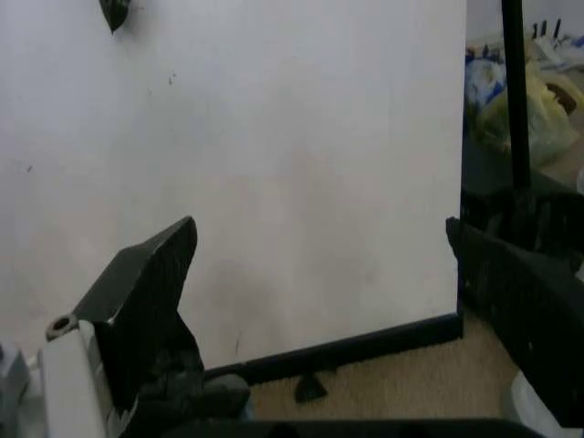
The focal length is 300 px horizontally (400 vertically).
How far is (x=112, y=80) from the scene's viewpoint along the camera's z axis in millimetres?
468

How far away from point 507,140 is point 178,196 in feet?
3.796

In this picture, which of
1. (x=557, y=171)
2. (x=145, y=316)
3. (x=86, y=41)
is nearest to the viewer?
(x=145, y=316)

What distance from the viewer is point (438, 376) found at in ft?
1.888

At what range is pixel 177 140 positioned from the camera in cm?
49.8

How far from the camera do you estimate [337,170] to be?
517 millimetres

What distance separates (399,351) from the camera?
631mm

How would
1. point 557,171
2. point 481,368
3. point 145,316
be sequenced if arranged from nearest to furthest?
point 145,316 < point 481,368 < point 557,171

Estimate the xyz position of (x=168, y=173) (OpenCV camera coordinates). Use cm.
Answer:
(-20.7, -6.0, 51.6)

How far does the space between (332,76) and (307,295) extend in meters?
0.312

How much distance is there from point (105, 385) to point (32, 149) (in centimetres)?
59.0

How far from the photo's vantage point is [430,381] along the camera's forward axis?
57.4 centimetres

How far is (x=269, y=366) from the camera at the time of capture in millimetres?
645

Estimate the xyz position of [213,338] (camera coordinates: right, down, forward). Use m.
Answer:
(-0.155, 0.188, 0.628)

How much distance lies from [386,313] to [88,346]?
61.5 cm

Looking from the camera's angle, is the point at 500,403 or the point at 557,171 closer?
the point at 500,403

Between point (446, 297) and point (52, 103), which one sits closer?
point (52, 103)

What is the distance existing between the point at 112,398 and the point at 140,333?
0.013 metres

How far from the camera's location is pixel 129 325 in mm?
75

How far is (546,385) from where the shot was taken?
0.078 meters

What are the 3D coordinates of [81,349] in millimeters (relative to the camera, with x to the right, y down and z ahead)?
(-44, 21, 63)

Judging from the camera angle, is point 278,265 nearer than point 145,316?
No

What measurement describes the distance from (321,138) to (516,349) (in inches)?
17.09
